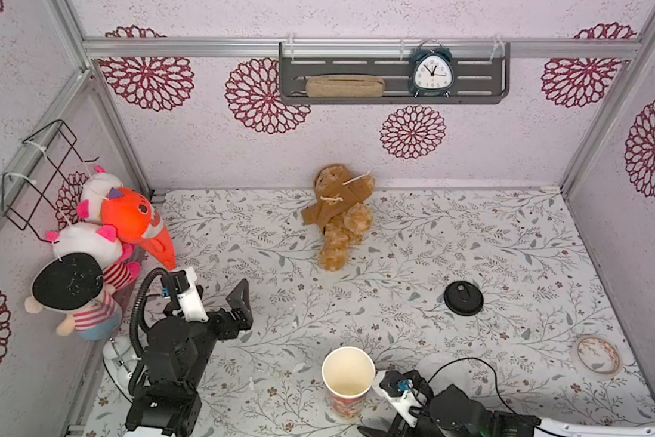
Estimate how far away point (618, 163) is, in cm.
107.6
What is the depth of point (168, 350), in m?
0.586
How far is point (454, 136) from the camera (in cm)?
116.1
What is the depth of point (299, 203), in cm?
121.3
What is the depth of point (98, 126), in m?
1.057
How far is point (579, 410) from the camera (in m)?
0.860
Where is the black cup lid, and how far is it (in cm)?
(463, 298), 100.7 cm
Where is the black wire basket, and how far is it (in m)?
(31, 194), 0.768 m
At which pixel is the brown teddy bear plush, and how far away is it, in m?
(340, 205), 1.091 m
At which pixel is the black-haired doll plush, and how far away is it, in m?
(76, 285), 0.784 m
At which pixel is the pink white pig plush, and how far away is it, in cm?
(87, 235), 85.8 cm
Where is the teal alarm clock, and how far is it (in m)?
(432, 73), 0.916 m
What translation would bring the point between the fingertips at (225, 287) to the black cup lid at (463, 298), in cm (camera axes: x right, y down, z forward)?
48.8, 4.9, 20.1
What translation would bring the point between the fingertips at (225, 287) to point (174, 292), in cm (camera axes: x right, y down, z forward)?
-3.9, -1.0, -14.8
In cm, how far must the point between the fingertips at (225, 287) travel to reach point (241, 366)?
20.9
